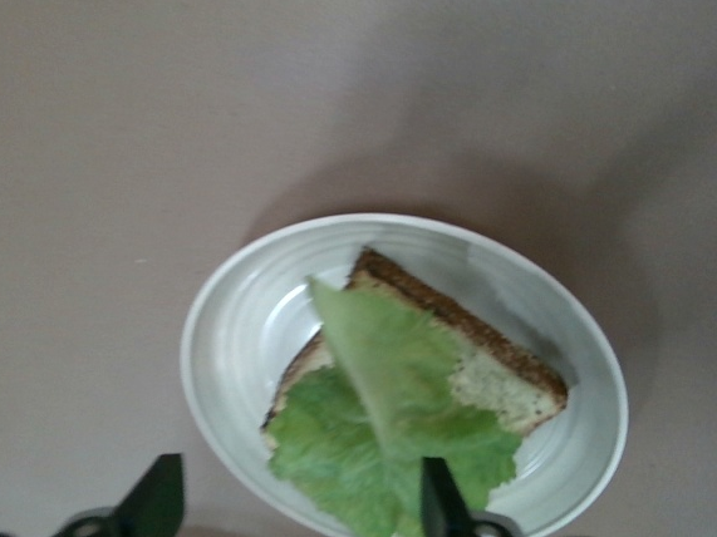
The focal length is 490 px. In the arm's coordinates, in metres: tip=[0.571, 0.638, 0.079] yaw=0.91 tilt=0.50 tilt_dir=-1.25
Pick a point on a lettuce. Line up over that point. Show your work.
Lettuce: at (355, 428)
Where the gripper would land: (346, 380)
Gap right in the picture ≈ 0.006 m
Gap up in the picture ≈ -0.021 m
Picture right, in the arm's axes = (cos(yaw), sin(yaw)) = (cos(0.91), sin(0.91)) = (0.614, 0.790)
Picture up, in the arm's axes = (-sin(yaw), cos(yaw)) = (-0.790, 0.614)
Move = gap right · picture right + gap up · picture up = 0.006 · (0.614, 0.790) + (-0.021) · (-0.790, 0.614) = (0.020, -0.008) m
Goal = tip + move = (0.571, 0.638) + (0.020, -0.008) = (0.591, 0.630) m
Length of the move = √(0.020² + (-0.008)²) = 0.022 m
Lined up to begin with (within 0.02 m)? 0.022 ≥ 0.02, so no
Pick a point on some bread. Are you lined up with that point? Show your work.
Bread: at (499, 377)
Where the gripper would land: (346, 380)
Gap right in the picture ≈ 0.062 m
Gap up in the picture ≈ 0.004 m
Picture right, in the arm's axes = (cos(yaw), sin(yaw)) = (cos(0.91), sin(0.91)) = (0.614, 0.790)
Picture up, in the arm's axes = (-sin(yaw), cos(yaw)) = (-0.790, 0.614)
Move = gap right · picture right + gap up · picture up = 0.062 · (0.614, 0.790) + 0.004 · (-0.790, 0.614) = (0.035, 0.051) m
Goal = tip + move = (0.571, 0.638) + (0.035, 0.051) = (0.606, 0.689) m
Length of the move = √(0.035² + 0.051²) = 0.062 m
Lined up (within 0.02 m)? 0.062 ≥ 0.02, so no
